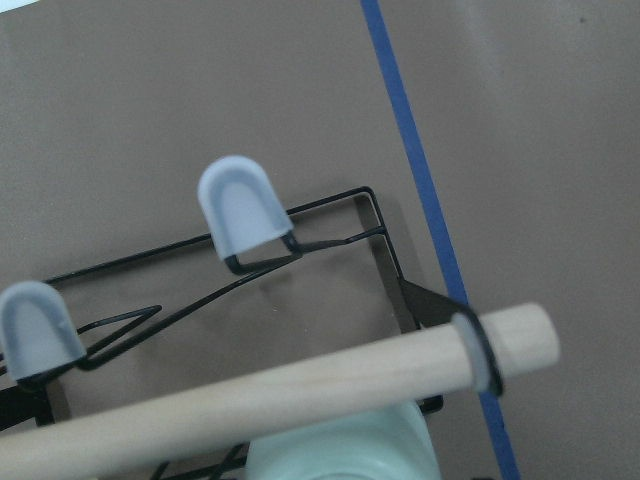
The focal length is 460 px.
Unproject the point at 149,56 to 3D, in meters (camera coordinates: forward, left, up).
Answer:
(0.298, 0.110, 0.119)

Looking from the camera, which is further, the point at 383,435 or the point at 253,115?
the point at 253,115

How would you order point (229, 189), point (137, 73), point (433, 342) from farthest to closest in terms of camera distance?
1. point (137, 73)
2. point (229, 189)
3. point (433, 342)

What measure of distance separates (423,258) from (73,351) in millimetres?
200

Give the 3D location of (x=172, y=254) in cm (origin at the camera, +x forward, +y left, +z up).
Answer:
(28.9, 9.2, -0.8)

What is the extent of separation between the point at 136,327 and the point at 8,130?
156mm

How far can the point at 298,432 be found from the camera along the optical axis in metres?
0.133

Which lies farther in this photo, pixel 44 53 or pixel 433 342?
pixel 44 53

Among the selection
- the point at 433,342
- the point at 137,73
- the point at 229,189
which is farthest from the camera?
the point at 137,73

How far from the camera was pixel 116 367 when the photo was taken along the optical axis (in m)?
0.286

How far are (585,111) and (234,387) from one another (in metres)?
0.271

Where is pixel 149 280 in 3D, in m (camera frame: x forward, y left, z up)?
(0.288, 0.106, -0.024)

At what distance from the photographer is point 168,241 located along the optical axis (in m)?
0.290

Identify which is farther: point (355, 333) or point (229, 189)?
point (355, 333)

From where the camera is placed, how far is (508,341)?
9.7 centimetres

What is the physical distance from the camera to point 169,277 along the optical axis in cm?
28.8

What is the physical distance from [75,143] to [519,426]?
0.323m

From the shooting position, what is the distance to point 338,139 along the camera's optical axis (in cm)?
28.6

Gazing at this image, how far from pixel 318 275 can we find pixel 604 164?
0.182 meters

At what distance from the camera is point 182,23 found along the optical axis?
29.8 centimetres

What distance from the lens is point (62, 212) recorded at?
0.971 feet

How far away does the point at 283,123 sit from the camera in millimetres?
289

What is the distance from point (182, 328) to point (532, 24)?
0.928 feet
